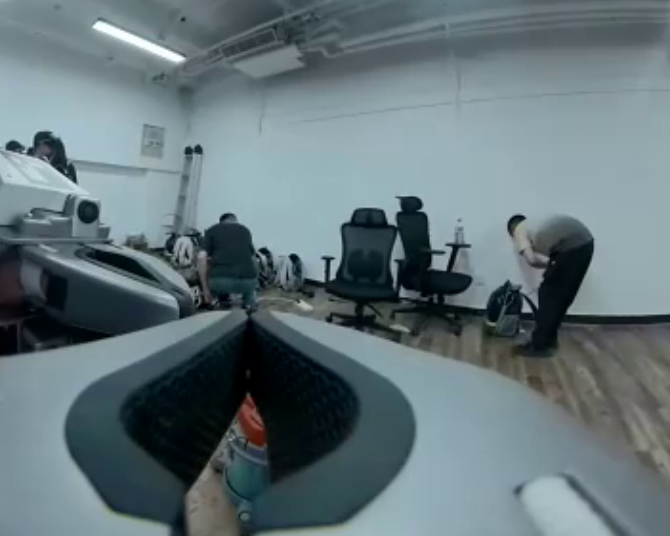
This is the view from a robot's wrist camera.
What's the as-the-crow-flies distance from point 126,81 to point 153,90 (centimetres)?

That's roughly 53.9 centimetres.

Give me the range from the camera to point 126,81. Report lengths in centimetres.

Maybe 302.7 centimetres.

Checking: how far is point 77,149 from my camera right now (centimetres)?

277.5 centimetres from the camera.

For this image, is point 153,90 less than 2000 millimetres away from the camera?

nope

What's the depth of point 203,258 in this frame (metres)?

Approximately 2.470 metres.

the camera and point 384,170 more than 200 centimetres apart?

yep

